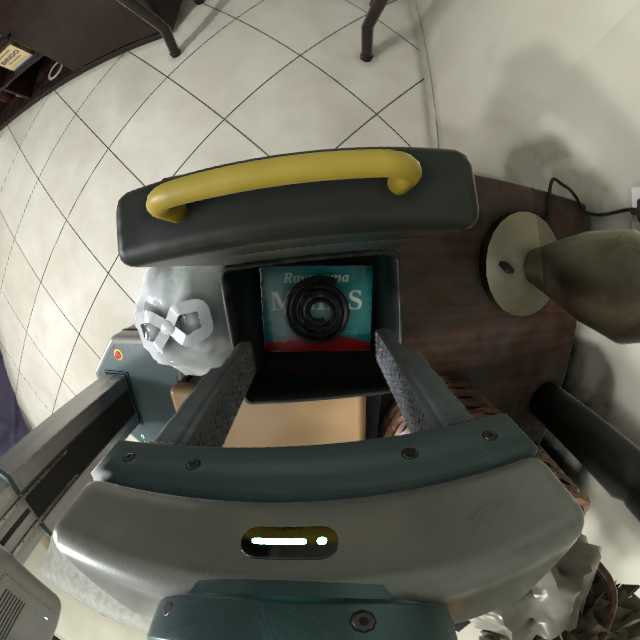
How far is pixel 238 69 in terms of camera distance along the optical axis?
2.862ft

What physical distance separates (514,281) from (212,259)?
361mm

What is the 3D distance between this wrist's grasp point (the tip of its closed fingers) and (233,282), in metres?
0.104

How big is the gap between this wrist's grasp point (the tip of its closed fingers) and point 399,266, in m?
0.097

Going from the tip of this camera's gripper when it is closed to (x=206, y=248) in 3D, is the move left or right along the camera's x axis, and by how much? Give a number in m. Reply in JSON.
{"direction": "left", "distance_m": 0.038}

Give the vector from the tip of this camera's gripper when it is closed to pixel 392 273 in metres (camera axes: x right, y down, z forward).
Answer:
(0.067, -0.063, 0.034)

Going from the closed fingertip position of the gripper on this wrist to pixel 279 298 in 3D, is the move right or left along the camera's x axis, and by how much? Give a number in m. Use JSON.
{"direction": "left", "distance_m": 0.041}

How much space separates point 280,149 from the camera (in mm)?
987

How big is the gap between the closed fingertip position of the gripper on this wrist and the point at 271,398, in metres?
0.085

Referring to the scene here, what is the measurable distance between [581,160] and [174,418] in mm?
660

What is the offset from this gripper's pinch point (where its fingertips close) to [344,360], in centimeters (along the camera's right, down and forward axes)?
(3.3, 2.4, 12.3)

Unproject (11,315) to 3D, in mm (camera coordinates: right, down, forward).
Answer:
(-2163, -32, 1162)

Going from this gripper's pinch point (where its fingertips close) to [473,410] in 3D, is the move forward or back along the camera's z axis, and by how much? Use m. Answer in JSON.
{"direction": "forward", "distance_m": 0.071}

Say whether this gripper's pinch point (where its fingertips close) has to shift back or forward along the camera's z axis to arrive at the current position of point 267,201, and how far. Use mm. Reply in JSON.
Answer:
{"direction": "back", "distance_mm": 116}

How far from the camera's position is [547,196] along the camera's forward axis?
0.310m

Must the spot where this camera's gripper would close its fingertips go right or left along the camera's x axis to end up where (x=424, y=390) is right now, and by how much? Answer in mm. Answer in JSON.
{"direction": "right", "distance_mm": 48}

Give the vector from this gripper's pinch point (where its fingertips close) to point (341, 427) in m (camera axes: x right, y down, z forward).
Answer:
(0.030, 0.109, 0.126)

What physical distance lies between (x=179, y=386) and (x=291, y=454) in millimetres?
312

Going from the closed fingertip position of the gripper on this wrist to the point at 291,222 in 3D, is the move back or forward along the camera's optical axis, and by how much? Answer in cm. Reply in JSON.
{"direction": "back", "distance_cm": 11.4}

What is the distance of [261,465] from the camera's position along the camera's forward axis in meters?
0.067
